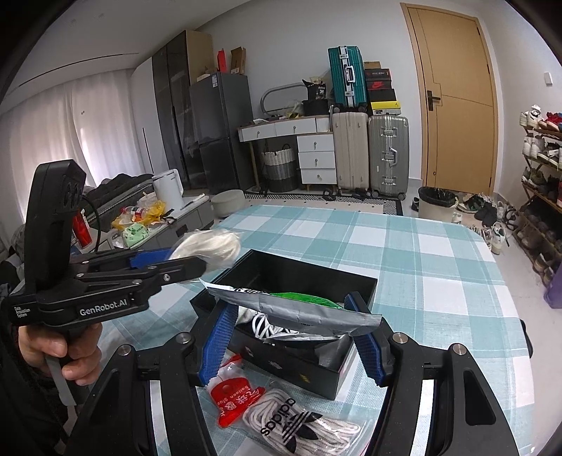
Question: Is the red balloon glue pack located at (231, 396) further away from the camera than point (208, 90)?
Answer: No

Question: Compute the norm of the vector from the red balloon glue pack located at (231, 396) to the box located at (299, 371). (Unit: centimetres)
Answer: The segment joining the red balloon glue pack located at (231, 396) and the box located at (299, 371) has a length of 7 cm.

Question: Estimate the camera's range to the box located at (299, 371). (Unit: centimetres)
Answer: Along the camera's viewing axis, the box located at (299, 371) is 17 cm out.

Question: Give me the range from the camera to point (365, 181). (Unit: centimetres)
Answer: The distance between the lens and point (365, 181) is 177 cm.

